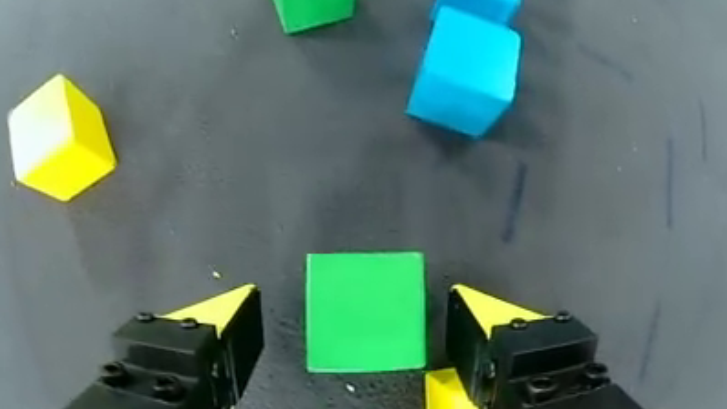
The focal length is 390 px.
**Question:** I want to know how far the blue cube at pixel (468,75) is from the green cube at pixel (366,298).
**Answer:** ~7.2 cm

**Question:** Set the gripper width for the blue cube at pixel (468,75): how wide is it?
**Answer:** ~3.0 cm

